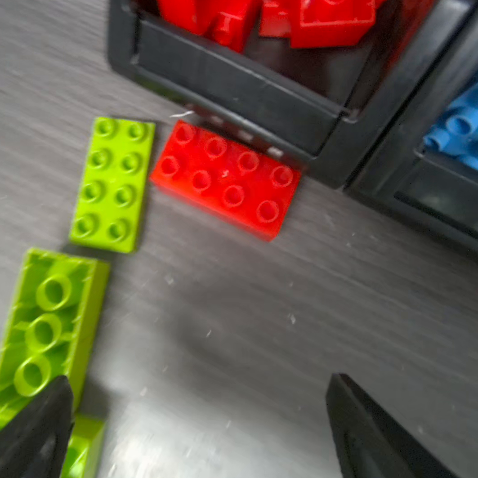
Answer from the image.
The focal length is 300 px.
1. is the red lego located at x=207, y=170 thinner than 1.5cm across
No.
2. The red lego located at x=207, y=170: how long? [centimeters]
6.3cm.
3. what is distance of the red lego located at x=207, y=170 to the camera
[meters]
0.141m.
